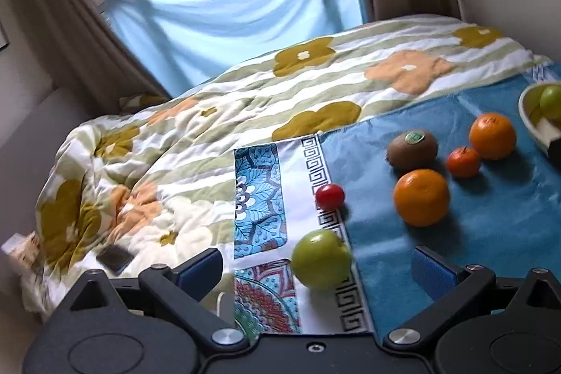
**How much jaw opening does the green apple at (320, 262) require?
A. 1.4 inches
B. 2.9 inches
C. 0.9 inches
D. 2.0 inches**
D

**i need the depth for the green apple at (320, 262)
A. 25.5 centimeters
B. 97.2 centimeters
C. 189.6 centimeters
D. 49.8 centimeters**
A

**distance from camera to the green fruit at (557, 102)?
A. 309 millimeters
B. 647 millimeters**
A

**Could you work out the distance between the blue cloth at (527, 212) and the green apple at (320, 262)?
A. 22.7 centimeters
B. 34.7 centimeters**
A

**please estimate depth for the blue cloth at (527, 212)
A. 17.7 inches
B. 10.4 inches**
B

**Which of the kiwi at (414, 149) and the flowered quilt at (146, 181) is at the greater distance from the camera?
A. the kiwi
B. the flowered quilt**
B

